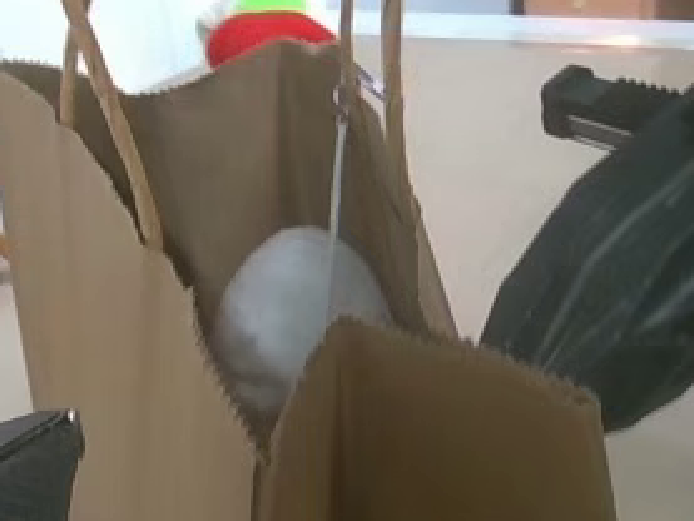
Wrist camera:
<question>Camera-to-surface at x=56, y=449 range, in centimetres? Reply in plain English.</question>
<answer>Along the camera's viewing axis, the surface at x=56, y=449 is 9.6 cm out.</answer>
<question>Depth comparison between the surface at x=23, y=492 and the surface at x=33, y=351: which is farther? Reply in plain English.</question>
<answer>Given the surface at x=23, y=492 and the surface at x=33, y=351, the farther one from the lens is the surface at x=33, y=351.</answer>
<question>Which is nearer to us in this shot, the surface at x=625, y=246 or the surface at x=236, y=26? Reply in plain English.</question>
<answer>In this photo, of the surface at x=625, y=246 and the surface at x=236, y=26, the one closer to the camera is the surface at x=625, y=246.</answer>
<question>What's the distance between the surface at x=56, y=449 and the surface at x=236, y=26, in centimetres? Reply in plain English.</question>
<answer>The surface at x=56, y=449 and the surface at x=236, y=26 sit about 66.9 cm from each other.</answer>
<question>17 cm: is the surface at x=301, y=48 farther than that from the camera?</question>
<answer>yes</answer>
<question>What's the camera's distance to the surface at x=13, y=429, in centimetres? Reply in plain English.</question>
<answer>Looking through the camera, the surface at x=13, y=429 is about 9.2 cm away.</answer>
